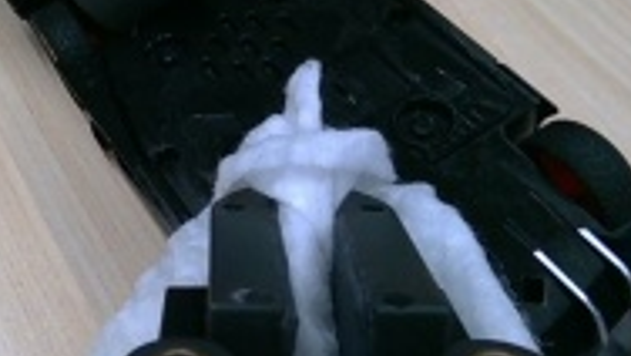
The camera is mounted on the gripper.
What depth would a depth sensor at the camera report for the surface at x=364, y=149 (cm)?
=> That's 10.0 cm.
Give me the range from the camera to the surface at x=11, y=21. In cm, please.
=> About 17.9 cm from the camera.
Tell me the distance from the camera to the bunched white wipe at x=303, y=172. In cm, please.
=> Its depth is about 9.7 cm.
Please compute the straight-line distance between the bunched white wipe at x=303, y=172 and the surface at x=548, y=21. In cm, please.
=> Looks like 14.5 cm.
